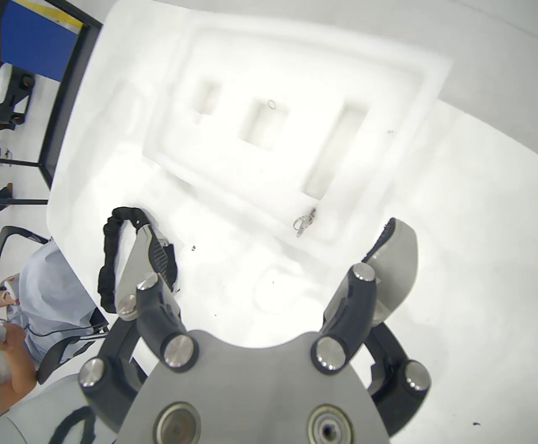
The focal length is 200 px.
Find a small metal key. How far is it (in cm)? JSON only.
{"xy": [303, 221], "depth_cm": 20.6}
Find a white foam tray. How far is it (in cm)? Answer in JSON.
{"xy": [378, 84], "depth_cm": 17.5}
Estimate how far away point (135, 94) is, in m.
0.354
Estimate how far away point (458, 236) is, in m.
0.180
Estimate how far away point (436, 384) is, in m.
0.185
